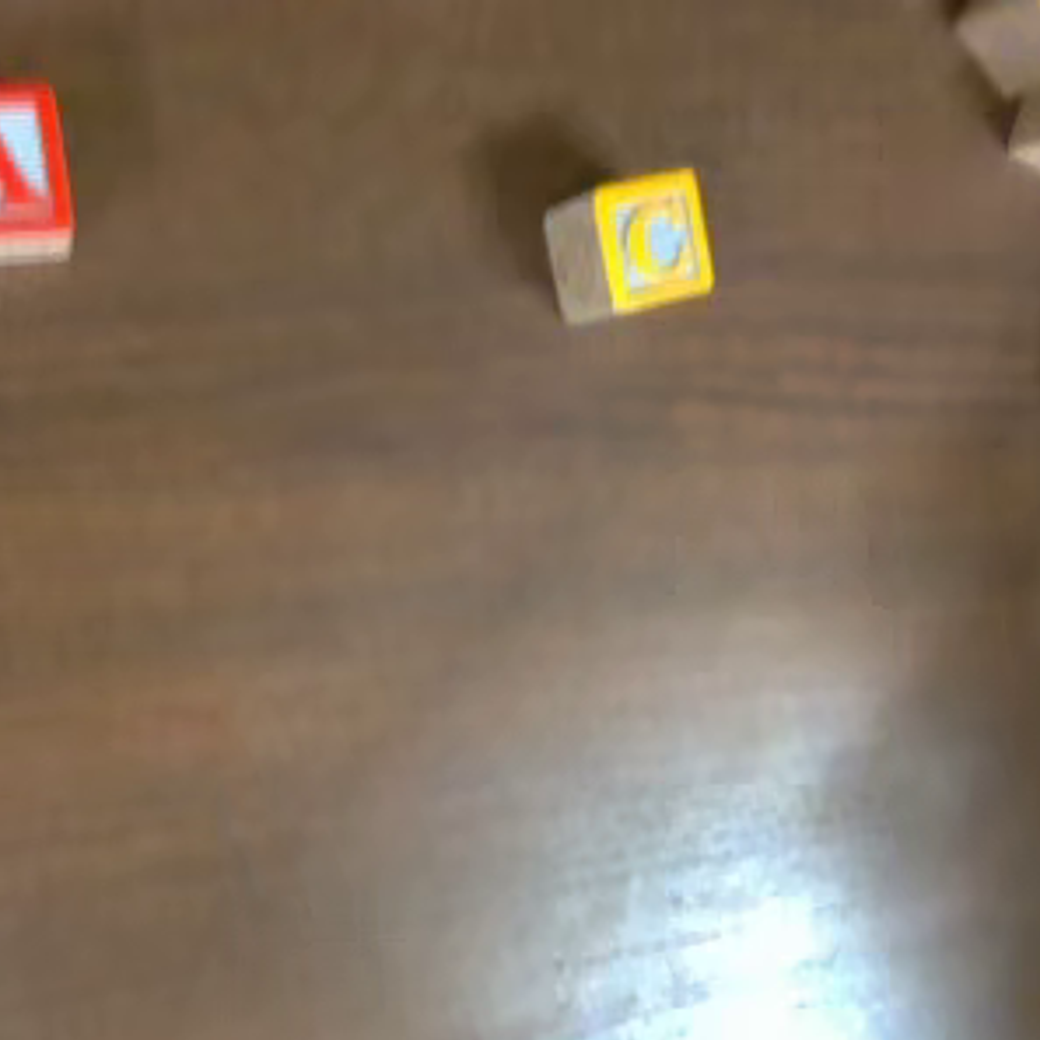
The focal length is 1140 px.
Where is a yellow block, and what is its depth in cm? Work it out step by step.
Pixel: (646, 208)
Edge pixels: (642, 181), (666, 301)
Size in pixels = √((666 − 642)² + (301 − 181)²) = 122 px
Real size ≈ 3.0 cm
Depth = focal length × real size / size in pixels = 1140 × 3.0 / 122 = 28.0 cm
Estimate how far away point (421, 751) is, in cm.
31.8
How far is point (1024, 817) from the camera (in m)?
0.40
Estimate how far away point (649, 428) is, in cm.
32.6
